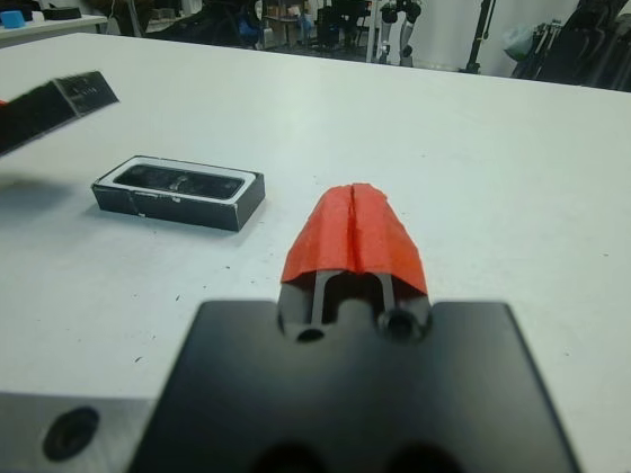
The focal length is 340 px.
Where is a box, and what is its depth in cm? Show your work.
Pixel: (171, 190)
Endpoints: (98, 180), (258, 203)
Size in the image = sqrt((258 - 98)**2 + (203 - 180)**2) = 162 px
True size ~ 10.8 cm
Depth = focal length * true size / size in the image = 340 * 10.8 / 162 = 22.7 cm
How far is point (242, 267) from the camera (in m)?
0.202
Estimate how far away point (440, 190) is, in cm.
28.9
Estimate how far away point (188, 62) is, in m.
0.572
